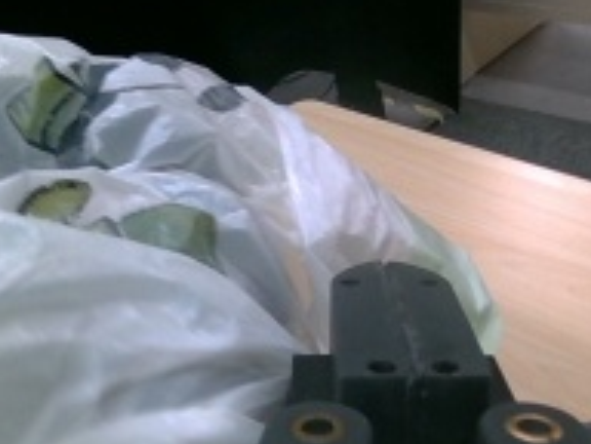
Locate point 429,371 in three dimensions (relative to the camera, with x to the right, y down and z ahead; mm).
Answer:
(16, 18, 80)

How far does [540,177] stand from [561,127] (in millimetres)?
1335

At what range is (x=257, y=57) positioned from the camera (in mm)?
1882

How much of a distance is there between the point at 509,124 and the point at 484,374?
187.3 centimetres

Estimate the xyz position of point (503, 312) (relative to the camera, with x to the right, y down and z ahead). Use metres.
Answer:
(0.137, 0.060, 0.433)

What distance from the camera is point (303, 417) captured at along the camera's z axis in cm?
7.0

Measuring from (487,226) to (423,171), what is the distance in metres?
0.101

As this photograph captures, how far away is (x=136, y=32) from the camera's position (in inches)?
62.89

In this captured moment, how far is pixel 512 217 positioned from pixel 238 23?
1420 mm

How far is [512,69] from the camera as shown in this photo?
81.93 inches

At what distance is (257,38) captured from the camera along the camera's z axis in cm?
185.7

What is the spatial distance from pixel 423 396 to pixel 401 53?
5.603 feet

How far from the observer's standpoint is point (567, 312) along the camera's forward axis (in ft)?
1.376

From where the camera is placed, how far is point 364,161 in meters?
0.624

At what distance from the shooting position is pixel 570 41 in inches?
83.76

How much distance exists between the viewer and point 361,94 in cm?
190.3

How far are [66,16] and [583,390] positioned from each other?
1376 millimetres

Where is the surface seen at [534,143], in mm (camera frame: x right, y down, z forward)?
(624, -203, 1739)
